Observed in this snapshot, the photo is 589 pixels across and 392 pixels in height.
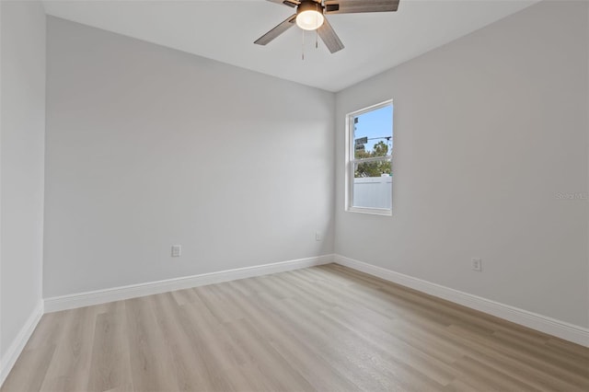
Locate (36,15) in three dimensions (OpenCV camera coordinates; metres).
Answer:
(-2.08, -1.45, 2.23)

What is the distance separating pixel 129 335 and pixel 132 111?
2.13 m

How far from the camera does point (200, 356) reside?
187 cm

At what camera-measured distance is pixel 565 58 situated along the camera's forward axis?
2.16 meters

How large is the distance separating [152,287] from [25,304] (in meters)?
1.06

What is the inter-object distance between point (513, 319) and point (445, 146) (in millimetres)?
1716

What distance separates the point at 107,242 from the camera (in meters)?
2.76

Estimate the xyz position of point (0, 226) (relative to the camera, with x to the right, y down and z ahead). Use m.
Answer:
(-1.68, 0.18, 1.58)

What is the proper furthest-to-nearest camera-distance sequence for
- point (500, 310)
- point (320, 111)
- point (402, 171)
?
point (320, 111)
point (402, 171)
point (500, 310)

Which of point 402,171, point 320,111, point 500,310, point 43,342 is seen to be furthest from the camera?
point 320,111

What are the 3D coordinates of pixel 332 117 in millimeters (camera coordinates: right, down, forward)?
(611, -1260, 4434)

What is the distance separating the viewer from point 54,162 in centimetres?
254

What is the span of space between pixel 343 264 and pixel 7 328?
3559mm

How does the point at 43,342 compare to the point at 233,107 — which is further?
the point at 233,107

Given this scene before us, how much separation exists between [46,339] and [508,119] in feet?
13.7

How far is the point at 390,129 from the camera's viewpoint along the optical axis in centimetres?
360

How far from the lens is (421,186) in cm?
318

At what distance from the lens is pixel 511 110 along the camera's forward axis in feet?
8.07

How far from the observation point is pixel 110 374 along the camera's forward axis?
1.68 meters

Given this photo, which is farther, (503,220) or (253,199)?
(253,199)

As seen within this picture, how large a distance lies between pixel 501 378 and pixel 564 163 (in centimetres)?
169

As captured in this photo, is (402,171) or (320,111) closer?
(402,171)

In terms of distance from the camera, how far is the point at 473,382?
64.1 inches
